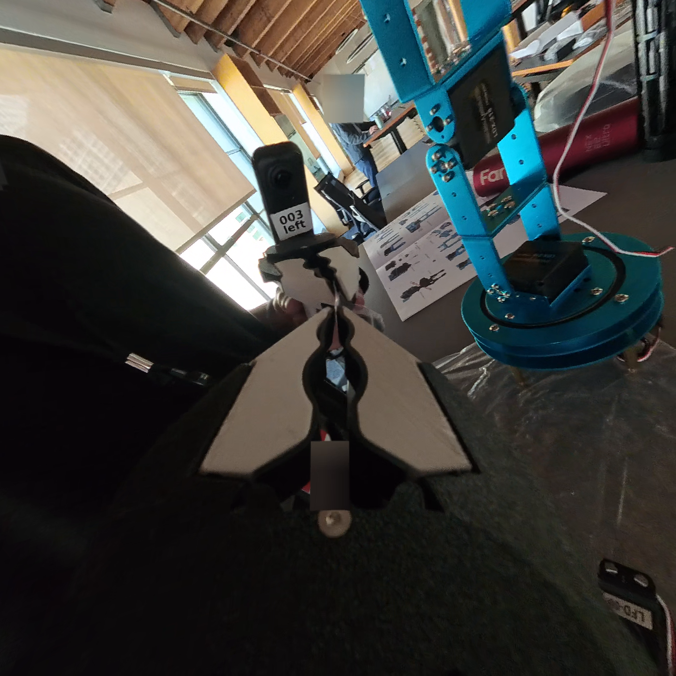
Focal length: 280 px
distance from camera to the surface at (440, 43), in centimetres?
494.8

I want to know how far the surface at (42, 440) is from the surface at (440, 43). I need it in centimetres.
733.6

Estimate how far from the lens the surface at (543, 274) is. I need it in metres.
0.191

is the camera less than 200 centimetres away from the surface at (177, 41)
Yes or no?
No.

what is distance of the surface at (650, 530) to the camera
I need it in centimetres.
15.7

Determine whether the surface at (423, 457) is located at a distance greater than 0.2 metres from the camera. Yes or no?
No.

